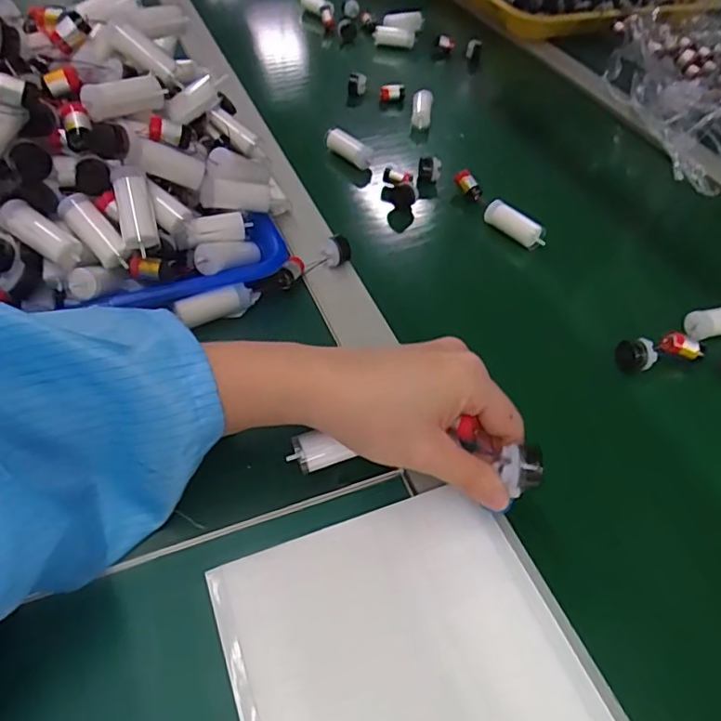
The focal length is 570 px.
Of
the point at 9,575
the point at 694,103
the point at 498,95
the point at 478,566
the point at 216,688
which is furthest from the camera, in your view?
the point at 498,95

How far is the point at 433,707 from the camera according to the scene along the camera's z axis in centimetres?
25.8

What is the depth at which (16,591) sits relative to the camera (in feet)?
0.697

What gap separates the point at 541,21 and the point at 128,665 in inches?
35.86

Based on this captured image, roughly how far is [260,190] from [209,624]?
33.9 cm

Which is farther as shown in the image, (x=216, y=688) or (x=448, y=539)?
(x=216, y=688)

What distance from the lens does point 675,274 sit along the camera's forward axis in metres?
0.756

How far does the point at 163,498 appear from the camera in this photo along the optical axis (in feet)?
0.945

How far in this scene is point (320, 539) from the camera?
29.7 centimetres

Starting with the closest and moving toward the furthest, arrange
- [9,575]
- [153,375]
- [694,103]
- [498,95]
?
[9,575]
[153,375]
[694,103]
[498,95]

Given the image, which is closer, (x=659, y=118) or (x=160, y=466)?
(x=160, y=466)

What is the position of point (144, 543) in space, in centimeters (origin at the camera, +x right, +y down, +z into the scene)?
(-10.9, 9.2, 28.9)

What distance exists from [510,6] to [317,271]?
0.612m

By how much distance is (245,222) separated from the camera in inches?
16.28

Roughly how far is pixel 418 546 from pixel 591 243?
2.199 ft

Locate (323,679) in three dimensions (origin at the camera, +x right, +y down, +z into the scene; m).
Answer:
(-0.017, 0.146, 0.263)

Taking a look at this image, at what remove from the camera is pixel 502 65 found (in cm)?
106.7

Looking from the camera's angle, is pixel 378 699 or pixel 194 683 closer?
pixel 378 699

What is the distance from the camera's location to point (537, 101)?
1.181 meters

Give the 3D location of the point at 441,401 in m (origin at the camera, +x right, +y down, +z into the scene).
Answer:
(0.039, 0.020, 0.273)

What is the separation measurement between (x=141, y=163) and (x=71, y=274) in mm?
82

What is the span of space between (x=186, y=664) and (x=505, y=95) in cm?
111.8

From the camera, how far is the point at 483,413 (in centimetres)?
28.3
